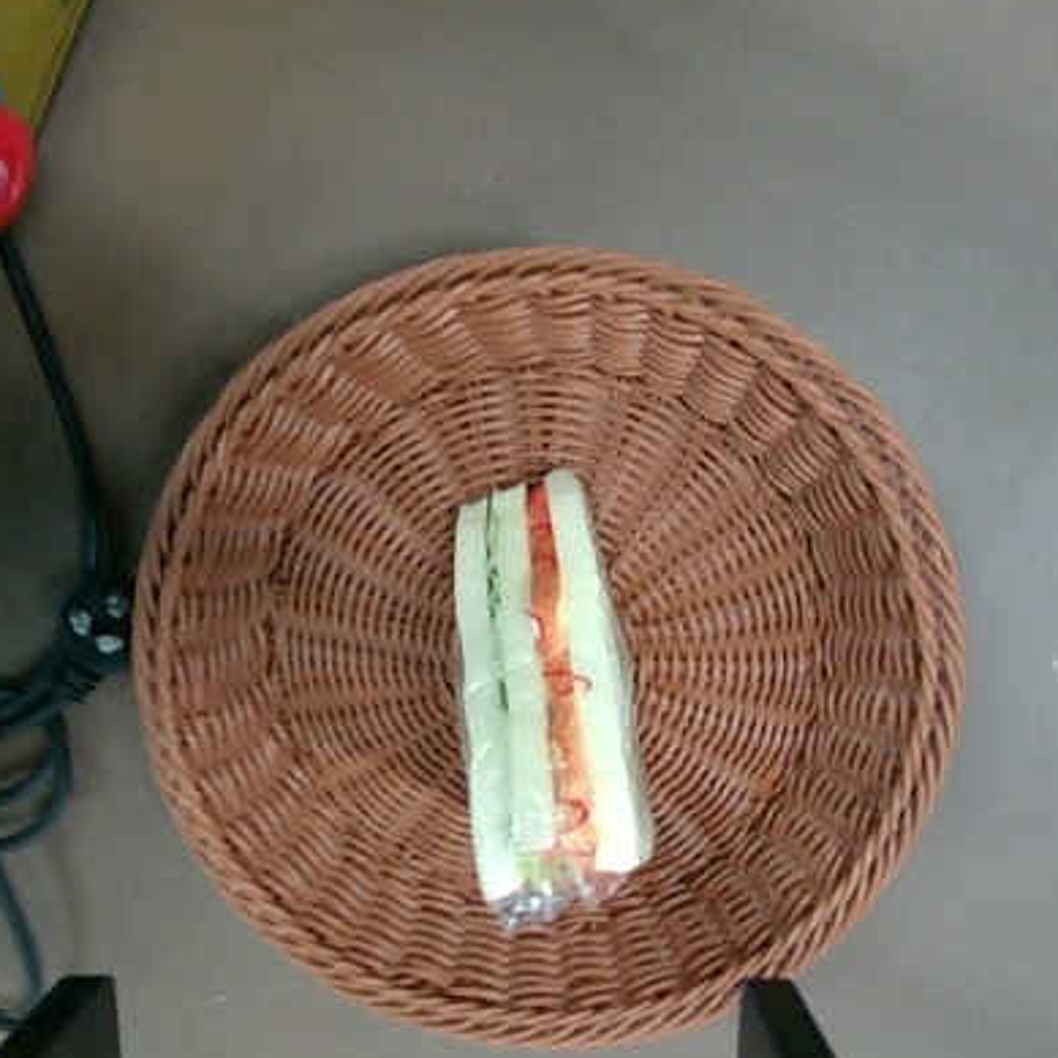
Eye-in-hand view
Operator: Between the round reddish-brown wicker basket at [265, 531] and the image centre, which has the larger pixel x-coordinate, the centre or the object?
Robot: the centre
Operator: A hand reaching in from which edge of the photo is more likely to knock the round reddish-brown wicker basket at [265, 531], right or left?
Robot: left
